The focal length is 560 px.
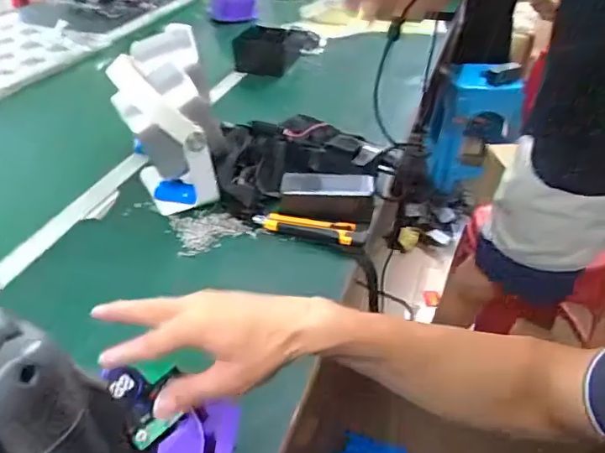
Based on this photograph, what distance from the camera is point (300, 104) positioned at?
1328 mm

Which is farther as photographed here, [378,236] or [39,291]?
[378,236]

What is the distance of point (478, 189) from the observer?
2072mm

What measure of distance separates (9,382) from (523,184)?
88.7 centimetres

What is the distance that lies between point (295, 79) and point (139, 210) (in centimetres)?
62.6

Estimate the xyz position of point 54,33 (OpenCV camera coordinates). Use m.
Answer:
(-0.606, -0.473, 1.360)

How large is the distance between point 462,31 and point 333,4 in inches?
47.82

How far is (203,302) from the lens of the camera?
15.39 inches

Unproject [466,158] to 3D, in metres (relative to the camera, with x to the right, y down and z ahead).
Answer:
(0.653, -0.272, 2.216)

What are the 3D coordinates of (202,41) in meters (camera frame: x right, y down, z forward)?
(-0.294, -0.547, 1.647)

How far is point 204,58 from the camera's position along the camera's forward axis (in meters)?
1.690

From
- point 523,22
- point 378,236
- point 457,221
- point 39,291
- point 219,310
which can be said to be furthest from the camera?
point 523,22

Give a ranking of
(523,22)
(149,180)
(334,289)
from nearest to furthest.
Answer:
(334,289), (149,180), (523,22)

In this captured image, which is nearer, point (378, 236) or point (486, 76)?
point (378, 236)

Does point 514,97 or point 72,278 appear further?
point 514,97

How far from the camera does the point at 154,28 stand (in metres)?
1.525

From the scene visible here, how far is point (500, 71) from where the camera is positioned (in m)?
2.009

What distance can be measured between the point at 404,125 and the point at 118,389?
2.970 feet

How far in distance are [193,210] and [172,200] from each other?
3.7 cm

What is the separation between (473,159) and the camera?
221.4cm

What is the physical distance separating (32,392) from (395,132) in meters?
1.090

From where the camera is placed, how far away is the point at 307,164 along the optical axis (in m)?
0.823

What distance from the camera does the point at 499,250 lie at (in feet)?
3.015
